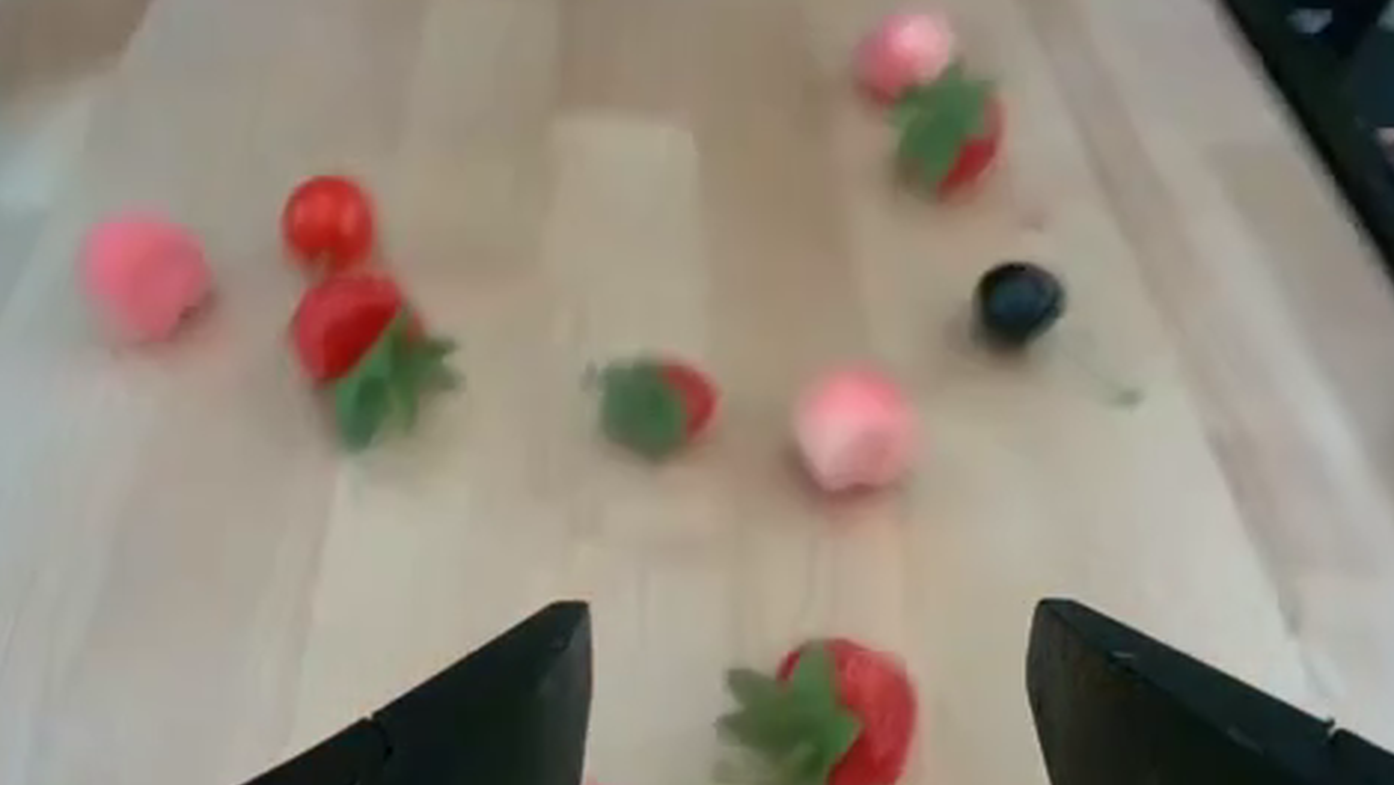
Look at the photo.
From the camera's angle, does the red strawberry at pixel (821,721) head right if it's pushed at the red fruit at pixel (325,209)?
no
Measuring horizontal pixel position from the image's left edge, is the red strawberry at pixel (821,721) nearer to that edge than the red fruit at pixel (325,209)?
no
